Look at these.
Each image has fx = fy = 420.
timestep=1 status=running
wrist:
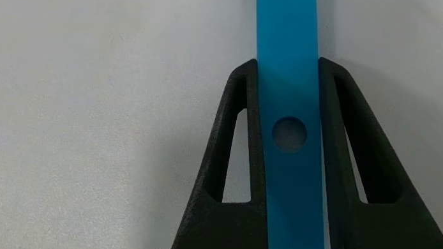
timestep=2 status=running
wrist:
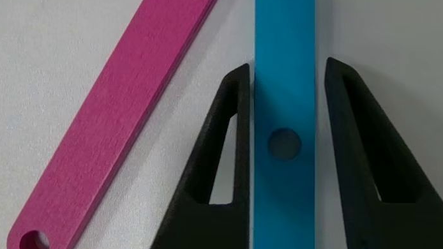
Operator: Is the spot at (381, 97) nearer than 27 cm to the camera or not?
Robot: Yes
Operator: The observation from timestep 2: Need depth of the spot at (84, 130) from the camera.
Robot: 12.7 cm
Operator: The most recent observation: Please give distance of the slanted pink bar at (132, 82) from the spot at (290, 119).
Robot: 4.8 cm
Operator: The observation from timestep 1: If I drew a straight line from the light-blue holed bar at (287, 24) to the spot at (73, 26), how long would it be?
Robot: 6.5 cm
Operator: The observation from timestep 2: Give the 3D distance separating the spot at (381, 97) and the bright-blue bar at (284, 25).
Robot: 3.8 cm
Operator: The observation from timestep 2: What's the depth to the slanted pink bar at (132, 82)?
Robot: 12.6 cm
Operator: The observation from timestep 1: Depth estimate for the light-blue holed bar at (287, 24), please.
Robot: 11.3 cm
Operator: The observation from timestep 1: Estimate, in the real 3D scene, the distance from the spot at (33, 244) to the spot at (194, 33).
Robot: 7.7 cm
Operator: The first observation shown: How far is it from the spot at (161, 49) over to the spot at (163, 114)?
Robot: 1.9 cm
